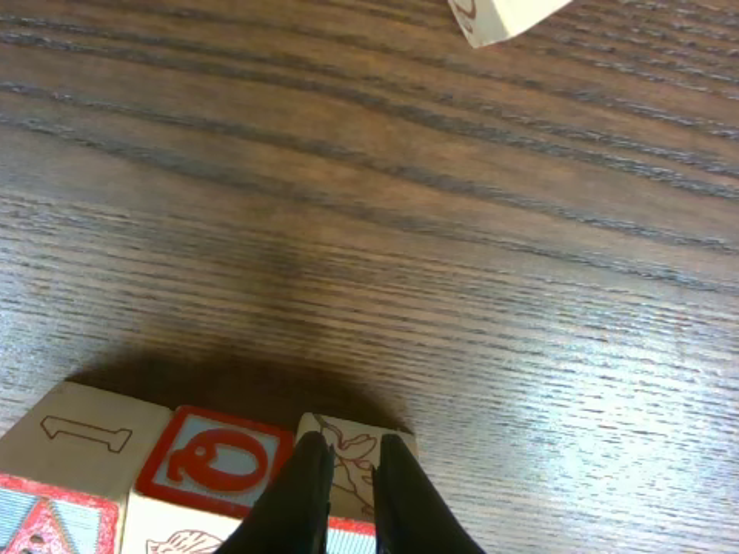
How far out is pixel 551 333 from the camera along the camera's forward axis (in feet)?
0.378

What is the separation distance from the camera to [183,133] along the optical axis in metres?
0.099

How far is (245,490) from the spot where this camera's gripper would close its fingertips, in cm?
2.5

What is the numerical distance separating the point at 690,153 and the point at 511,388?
62mm

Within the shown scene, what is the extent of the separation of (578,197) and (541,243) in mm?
12

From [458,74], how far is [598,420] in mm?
88

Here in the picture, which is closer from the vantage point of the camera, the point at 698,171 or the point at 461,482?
the point at 698,171

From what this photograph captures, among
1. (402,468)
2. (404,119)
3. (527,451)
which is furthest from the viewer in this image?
(527,451)

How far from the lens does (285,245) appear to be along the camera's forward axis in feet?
0.353

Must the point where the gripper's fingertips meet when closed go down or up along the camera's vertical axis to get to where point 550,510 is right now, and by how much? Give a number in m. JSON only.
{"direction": "down", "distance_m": 0.027}

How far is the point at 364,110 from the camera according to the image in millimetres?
98

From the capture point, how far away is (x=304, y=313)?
11.3cm

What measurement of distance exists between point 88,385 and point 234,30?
0.295 feet

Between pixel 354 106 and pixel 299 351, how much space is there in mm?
56

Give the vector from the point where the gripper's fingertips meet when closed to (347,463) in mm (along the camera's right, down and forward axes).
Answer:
(-1, 7, 16)

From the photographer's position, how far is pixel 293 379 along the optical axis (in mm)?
120

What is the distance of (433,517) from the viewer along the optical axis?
63mm

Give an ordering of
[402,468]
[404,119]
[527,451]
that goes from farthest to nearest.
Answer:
[527,451], [404,119], [402,468]

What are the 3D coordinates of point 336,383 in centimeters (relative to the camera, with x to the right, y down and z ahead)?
(-0.8, 2.6, 12.0)

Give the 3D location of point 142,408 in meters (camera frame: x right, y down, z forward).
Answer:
(-0.055, 0.032, 0.118)

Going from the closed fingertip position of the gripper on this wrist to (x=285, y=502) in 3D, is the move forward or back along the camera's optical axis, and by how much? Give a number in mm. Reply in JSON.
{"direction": "back", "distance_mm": 29}

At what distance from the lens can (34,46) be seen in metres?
0.093

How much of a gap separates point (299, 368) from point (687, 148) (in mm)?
94

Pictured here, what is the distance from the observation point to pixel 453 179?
10.3 centimetres

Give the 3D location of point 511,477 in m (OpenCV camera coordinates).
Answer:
(0.037, 0.052, 0.130)

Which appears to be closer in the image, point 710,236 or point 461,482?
point 710,236
